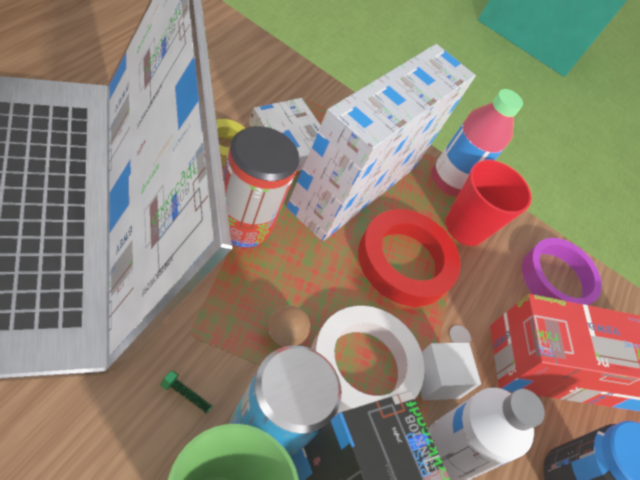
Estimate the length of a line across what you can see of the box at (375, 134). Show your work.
True size ≈ 24.8 cm
Edge pixels: (286, 207), (462, 65)
Size in pixels = sqrt((462 - 286)^2 + (207 - 65)^2) = 226 px
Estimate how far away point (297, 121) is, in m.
0.717
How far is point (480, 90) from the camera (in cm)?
203.5
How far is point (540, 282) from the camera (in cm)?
70.0
